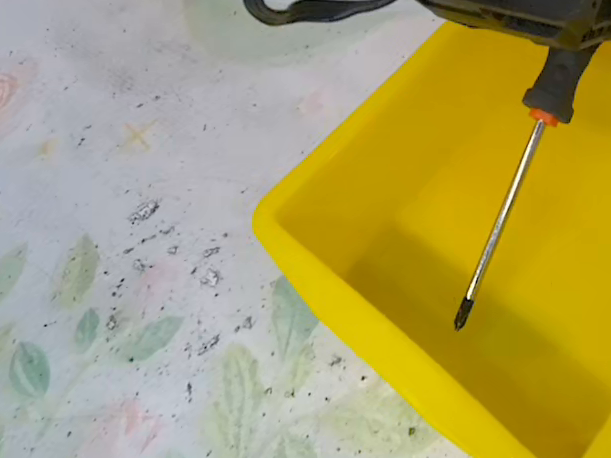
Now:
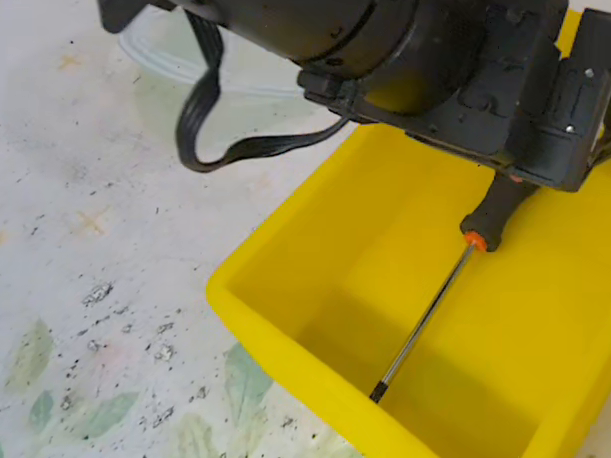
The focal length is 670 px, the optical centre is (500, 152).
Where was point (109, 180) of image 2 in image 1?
[156, 93]
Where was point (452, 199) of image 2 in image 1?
[516, 133]
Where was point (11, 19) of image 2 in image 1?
out of view
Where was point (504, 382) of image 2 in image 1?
[569, 337]
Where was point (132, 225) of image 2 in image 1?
[179, 141]
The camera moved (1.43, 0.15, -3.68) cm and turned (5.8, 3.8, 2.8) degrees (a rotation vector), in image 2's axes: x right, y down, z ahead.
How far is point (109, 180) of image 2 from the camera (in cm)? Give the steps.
Same point in image 1: (156, 93)
Lens distortion: small
Corrected for the turn = (156, 93) rotated by (-5.8, -3.8, -2.8) degrees = (98, 179)
Shift in x = 98 - 109 = -11 px
Pixels from centre = 98 - 500 = -402 px
Depth = (focal length * move right - pixels from centre * move ahead) / shift = (670 * 1.43 - (-402) * (-3.68)) / (-11) = (958.1 - 1479.36) / (-11) = -521.26 / (-11) = 47.4 cm
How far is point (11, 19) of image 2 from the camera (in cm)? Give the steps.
Same point in image 1: out of view, so can't triangulate
Depth by eye: about 61.6 cm
